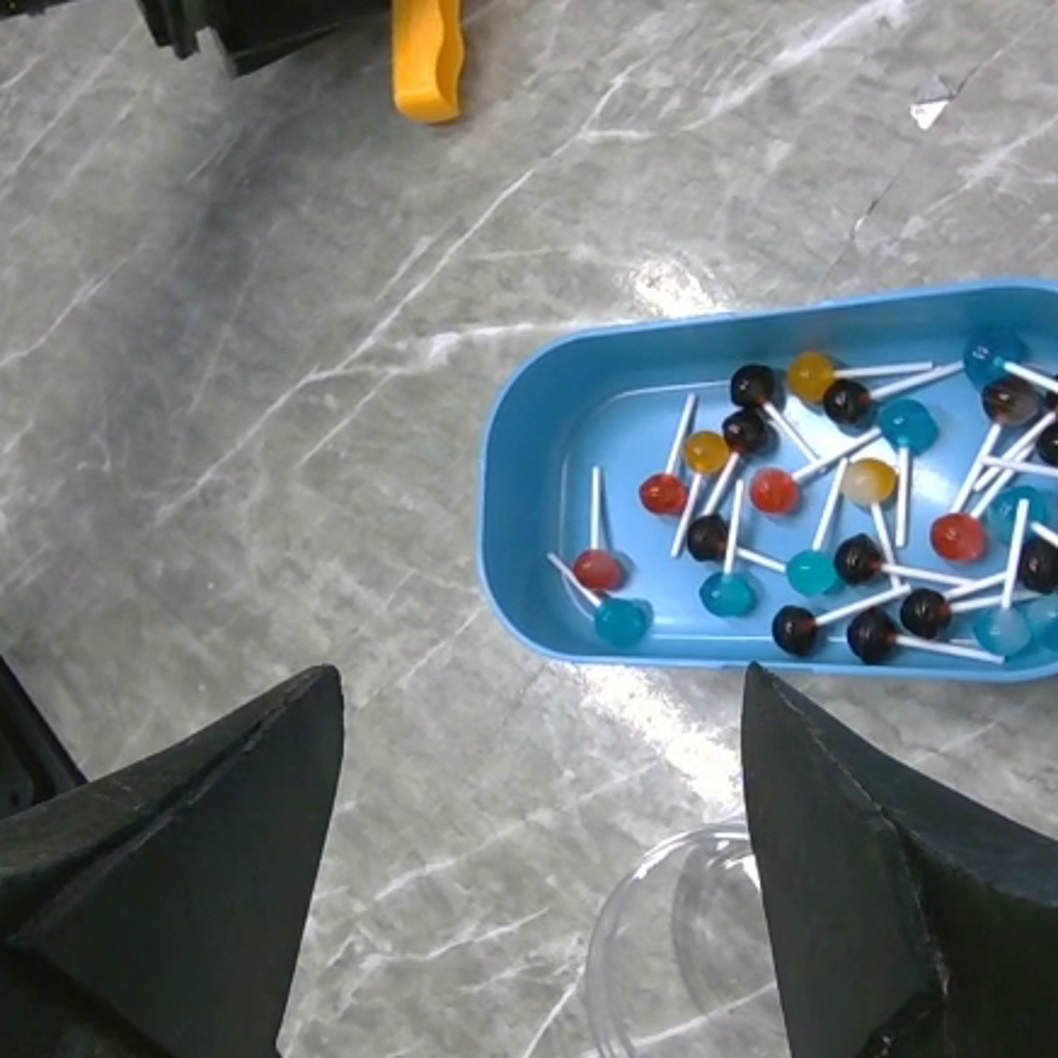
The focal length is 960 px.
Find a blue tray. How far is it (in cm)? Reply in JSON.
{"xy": [565, 444], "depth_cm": 33.0}
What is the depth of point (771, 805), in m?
0.124
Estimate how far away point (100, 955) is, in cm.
7.6
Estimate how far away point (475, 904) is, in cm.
34.3
